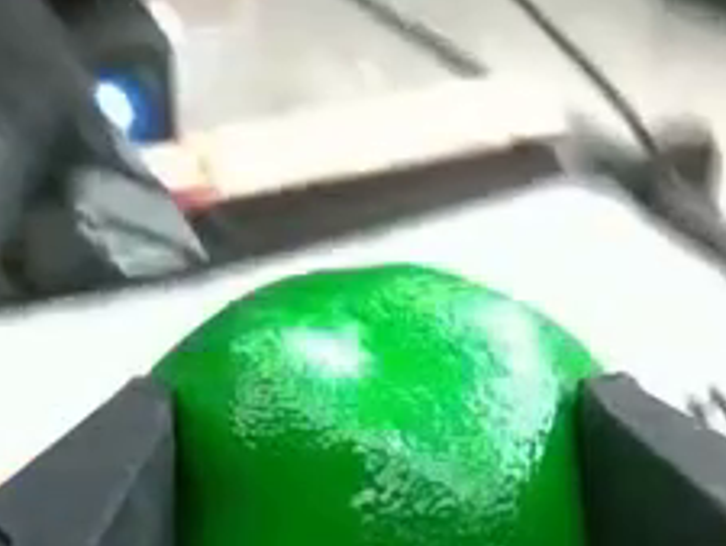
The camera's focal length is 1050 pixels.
[request] depth of pixel [579, 182]
Report lengths in cm. Round it.
[reply] Close to 68 centimetres.
[request] Relative to pixel [162, 289], how far back does pixel [143, 127] sit? Report lengths in cm. Round it.
[reply] 143 centimetres, approximately.
[request] How far does pixel [179, 30] lie from the point of view of this shot? Report lengths in cm. Round it.
[reply] 338 centimetres.
[request] If you stretched a string from pixel [179, 30] straight to pixel [143, 127], how long would it be? Report lengths in cm. Round it.
[reply] I get 147 centimetres.
